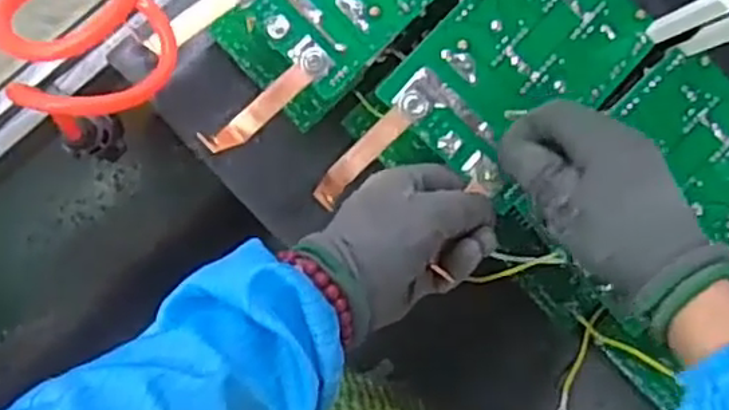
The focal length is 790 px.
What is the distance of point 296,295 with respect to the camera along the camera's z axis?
0.384 meters

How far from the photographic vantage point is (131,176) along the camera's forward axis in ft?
4.300

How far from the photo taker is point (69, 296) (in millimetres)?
1321

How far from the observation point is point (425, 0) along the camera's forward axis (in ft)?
1.635

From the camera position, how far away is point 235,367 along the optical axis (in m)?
0.363

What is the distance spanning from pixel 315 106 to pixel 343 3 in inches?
4.13

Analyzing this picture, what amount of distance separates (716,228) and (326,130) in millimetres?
273

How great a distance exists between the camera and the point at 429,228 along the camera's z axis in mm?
445

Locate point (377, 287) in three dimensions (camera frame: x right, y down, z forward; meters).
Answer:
(0.006, 0.043, 0.433)

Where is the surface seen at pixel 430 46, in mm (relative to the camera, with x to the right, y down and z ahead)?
(42, -103, 502)

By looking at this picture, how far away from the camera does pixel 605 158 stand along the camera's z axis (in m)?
0.436

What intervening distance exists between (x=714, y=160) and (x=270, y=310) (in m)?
0.319

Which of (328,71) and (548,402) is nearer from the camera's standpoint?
(328,71)

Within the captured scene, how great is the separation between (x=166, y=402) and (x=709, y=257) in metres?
0.272

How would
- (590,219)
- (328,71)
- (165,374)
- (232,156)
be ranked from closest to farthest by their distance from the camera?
(165,374)
(590,219)
(328,71)
(232,156)

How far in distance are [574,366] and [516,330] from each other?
0.163 feet

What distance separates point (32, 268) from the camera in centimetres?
127.8

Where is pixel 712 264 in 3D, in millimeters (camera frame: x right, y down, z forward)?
(172, 28, 406)

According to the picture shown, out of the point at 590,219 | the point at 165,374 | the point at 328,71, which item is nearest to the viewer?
the point at 165,374

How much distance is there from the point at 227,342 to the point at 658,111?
0.316 meters

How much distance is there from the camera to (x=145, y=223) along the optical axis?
4.414 feet

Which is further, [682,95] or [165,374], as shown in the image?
[682,95]

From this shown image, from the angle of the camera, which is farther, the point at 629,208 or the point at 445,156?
the point at 445,156
